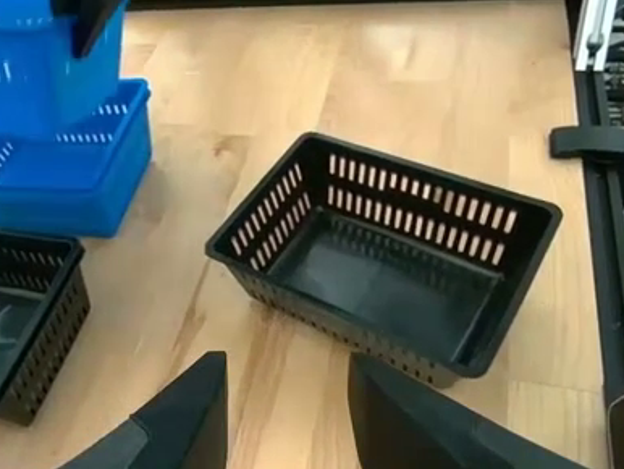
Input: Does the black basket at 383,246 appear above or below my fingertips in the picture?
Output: Above
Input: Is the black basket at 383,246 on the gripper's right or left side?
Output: Right
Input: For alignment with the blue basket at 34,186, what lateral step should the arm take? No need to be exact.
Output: Left 14 centimetres
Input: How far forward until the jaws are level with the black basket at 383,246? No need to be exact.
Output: 23 centimetres
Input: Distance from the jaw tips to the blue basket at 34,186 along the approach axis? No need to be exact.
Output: 24 centimetres
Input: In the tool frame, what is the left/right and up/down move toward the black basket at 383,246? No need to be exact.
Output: Right 8 centimetres; down 3 centimetres
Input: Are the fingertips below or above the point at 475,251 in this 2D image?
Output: Below
